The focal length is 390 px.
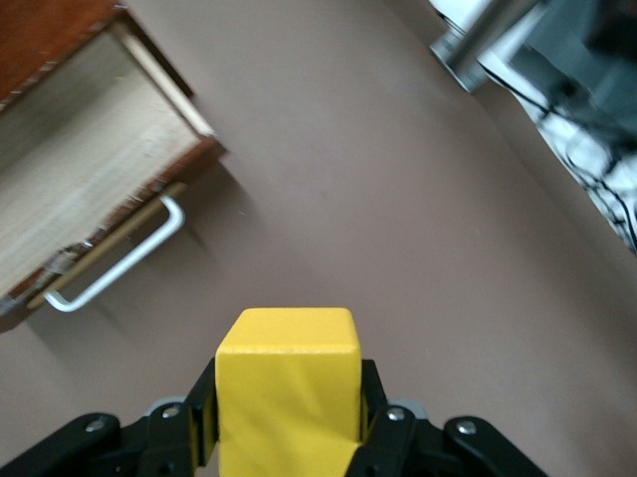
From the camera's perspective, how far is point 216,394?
13.3 centimetres

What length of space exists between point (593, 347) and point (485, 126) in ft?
1.195

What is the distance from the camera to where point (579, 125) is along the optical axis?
0.521 m

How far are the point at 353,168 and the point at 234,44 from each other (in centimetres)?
25.1

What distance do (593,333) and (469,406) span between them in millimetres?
215

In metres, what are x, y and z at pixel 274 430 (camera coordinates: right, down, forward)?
(-0.016, 0.065, 0.131)

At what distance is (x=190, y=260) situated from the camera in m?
0.554

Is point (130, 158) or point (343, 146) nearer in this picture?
point (130, 158)

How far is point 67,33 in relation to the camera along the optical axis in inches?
13.58

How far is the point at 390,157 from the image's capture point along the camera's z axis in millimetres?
560

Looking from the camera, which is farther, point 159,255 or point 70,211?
point 159,255

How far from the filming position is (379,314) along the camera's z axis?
55.9 centimetres

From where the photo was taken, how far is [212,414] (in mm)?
135

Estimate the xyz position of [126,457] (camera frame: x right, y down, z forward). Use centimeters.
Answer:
(-5.2, 5.9, 10.3)

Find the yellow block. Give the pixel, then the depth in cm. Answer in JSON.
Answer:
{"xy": [289, 394], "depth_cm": 13.0}

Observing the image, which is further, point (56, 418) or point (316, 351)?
point (56, 418)

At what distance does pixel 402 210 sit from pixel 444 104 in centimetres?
16.7

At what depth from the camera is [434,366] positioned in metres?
0.560
